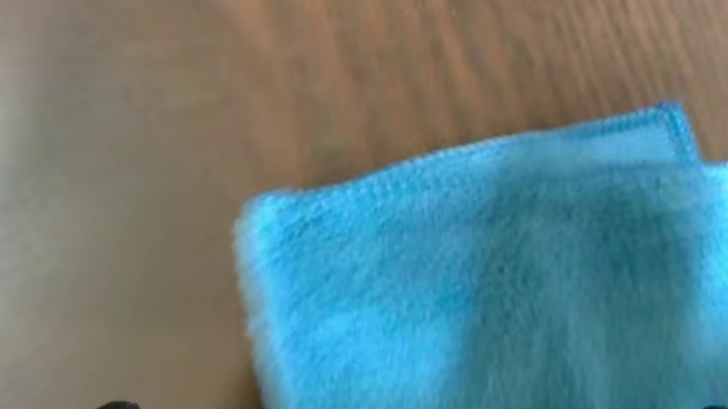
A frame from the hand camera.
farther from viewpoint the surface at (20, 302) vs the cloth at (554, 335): the cloth at (554, 335)
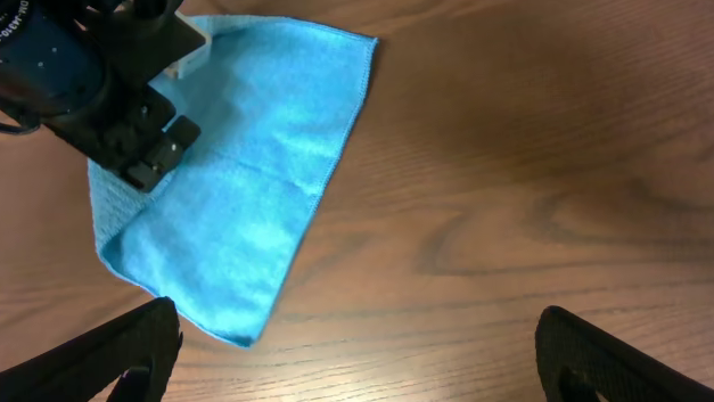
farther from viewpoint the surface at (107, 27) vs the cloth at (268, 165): the cloth at (268, 165)
